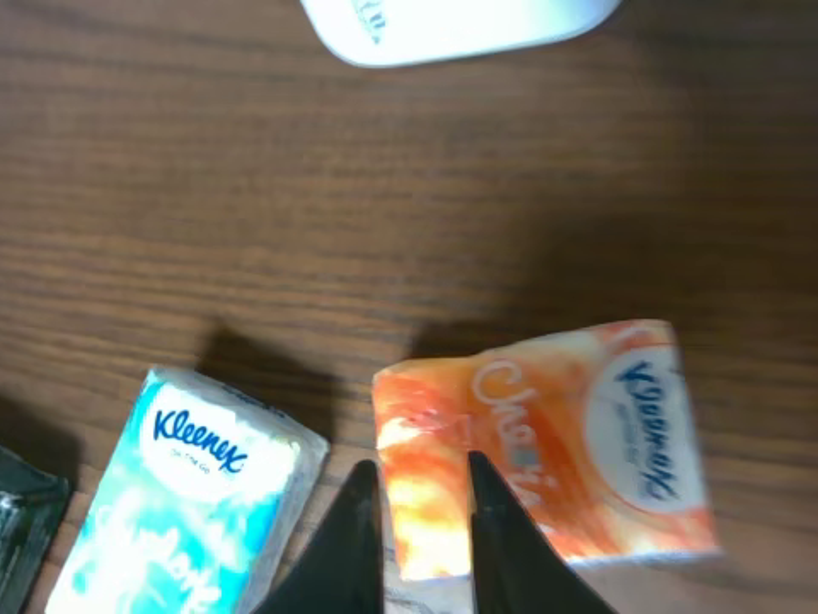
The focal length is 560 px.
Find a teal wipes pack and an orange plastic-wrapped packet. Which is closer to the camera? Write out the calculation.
Teal wipes pack: at (213, 469), depth: about 14.3 cm
Orange plastic-wrapped packet: at (566, 401), depth: about 12.0 cm
Comparison: 12.0 < 14.3
Closer to the camera: orange plastic-wrapped packet
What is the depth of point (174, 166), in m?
0.20
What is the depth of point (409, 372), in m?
0.13
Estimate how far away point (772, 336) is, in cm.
14.5
